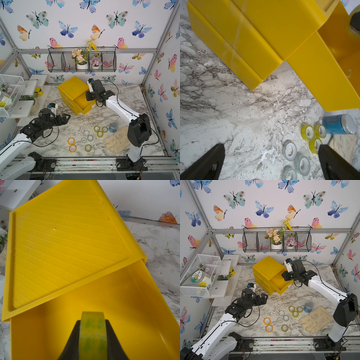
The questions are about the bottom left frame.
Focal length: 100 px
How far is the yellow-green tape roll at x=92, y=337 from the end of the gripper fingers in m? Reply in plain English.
The straight-line distance between the gripper tips and the yellow-green tape roll at x=92, y=337 is 0.029m.
